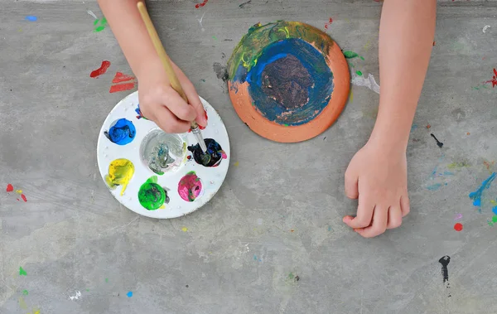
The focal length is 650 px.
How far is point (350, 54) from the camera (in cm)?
85.5
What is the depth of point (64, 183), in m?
0.86
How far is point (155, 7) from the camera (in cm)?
85.9
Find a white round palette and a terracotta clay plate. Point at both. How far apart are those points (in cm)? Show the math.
White round palette: at (145, 173), depth ~ 82.1 cm
Terracotta clay plate: at (287, 80), depth ~ 83.5 cm
Gap across the image ~ 21.7 cm
Depth gap = 83.5 - 82.1 = 1.4 cm
Straight-line distance = sqrt(gap across the image**2 + depth gap**2) = sqrt(21.7**2 + 1.4**2) = 21.7 cm
